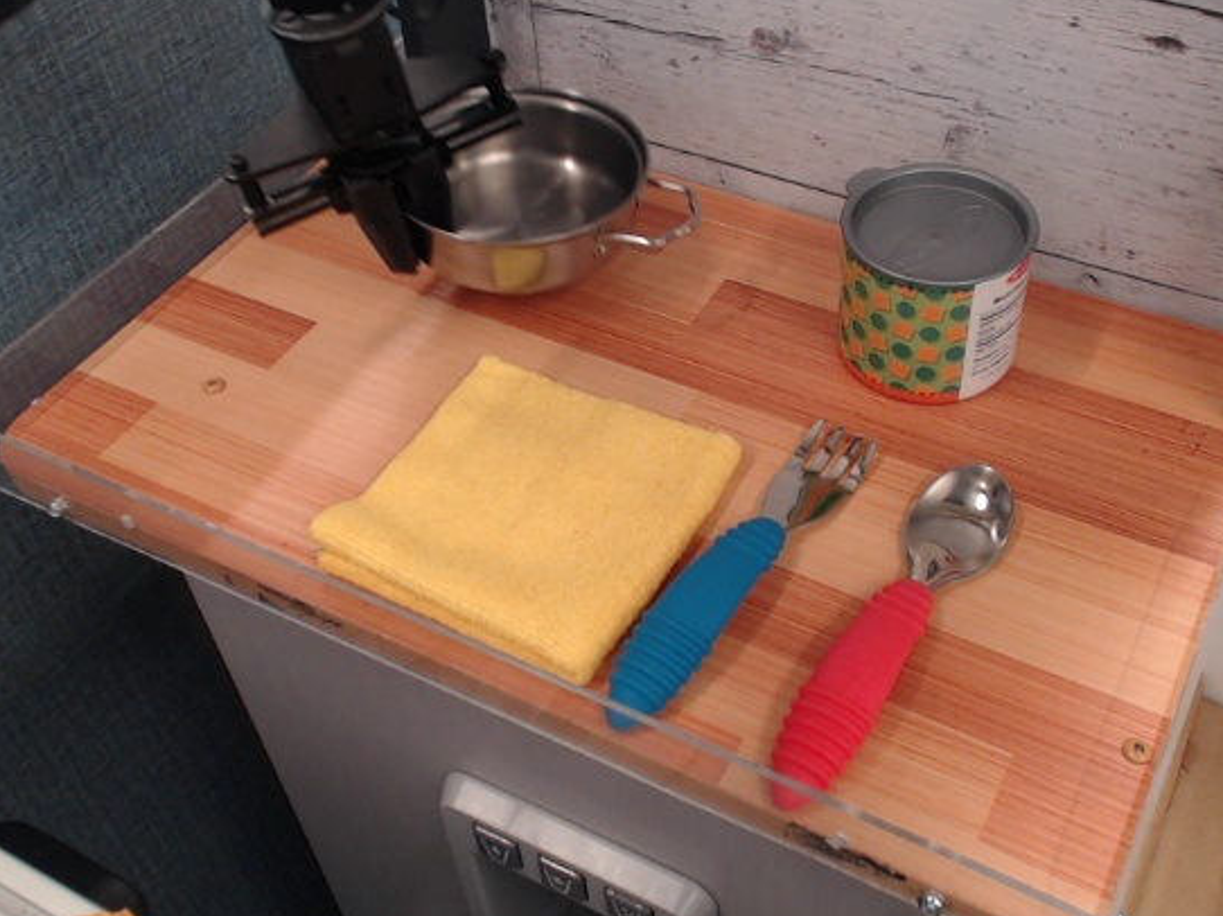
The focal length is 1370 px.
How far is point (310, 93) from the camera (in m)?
0.47
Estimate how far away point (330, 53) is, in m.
0.43
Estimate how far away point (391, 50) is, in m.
0.45
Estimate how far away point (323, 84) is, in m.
0.44
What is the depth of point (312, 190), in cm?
47.3
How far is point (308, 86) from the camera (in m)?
0.47
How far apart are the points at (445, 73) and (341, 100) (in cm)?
4.4
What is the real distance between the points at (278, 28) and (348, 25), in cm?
2.3
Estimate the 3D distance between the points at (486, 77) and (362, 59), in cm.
4.9
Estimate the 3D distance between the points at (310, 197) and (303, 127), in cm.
2.4
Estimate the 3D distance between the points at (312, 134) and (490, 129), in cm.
6.4
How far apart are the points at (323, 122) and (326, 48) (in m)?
0.04
